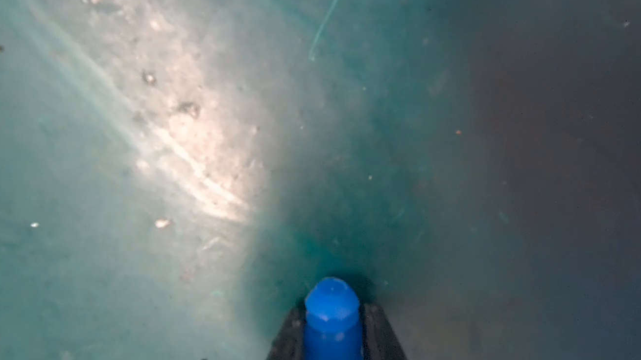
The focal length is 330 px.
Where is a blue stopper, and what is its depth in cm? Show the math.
Location: (334, 328)
Opposite edges: (304, 333), (361, 332)
Span in pixels = sqrt((361 - 304)^2 + (333 - 332)^2) = 57 px
True span: about 1.5 cm
Distance = focal length * true span / span in pixels = 330 * 1.5 / 57 = 8.7 cm
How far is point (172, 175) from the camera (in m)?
0.088
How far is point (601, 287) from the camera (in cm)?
9.4
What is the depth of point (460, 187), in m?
0.088
